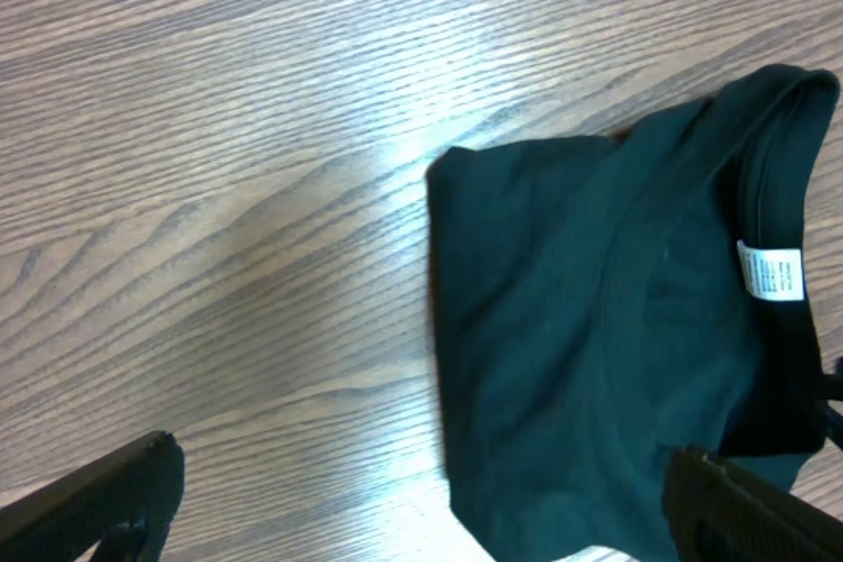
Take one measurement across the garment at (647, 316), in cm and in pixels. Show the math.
Real span ≈ 19.2 cm
Edges: (434, 327), (808, 308)
Apparent span = √((808 - 434)² + (327 - 308)²) = 374 px
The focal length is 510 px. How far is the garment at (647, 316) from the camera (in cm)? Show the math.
Distance = focal length · real span / apparent span = 510 · 19.2 / 374 = 26.2 cm
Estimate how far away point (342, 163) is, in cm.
27.6
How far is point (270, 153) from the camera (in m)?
0.271
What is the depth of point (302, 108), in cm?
26.9
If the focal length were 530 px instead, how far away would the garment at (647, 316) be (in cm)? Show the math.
Distance = focal length · real span / apparent span = 530 · 19.2 / 374 = 27.2 cm
